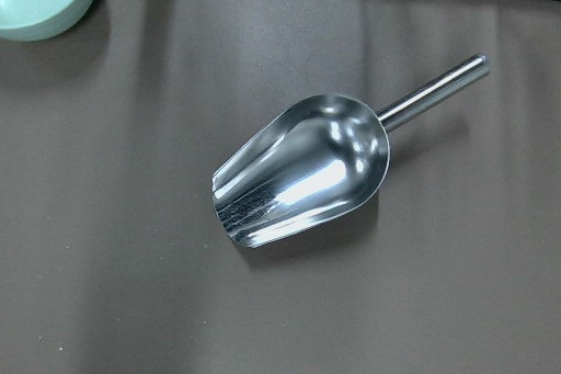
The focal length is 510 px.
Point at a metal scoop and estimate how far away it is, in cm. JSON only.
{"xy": [317, 161], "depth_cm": 40.5}
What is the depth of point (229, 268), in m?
0.419
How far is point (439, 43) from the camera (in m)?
0.448
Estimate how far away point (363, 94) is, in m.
0.441
